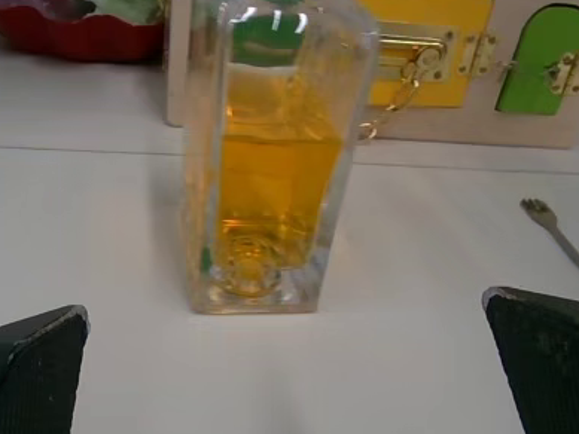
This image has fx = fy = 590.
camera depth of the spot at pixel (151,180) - 318 mm
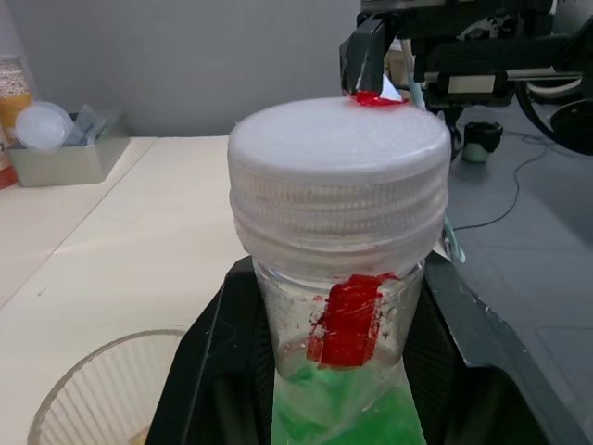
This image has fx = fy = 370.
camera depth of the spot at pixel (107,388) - 150 mm
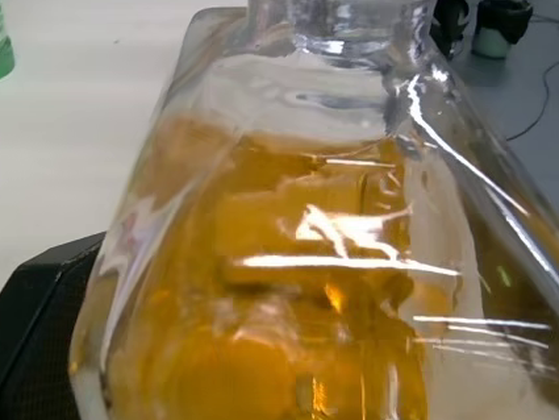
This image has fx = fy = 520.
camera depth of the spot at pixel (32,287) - 62 mm
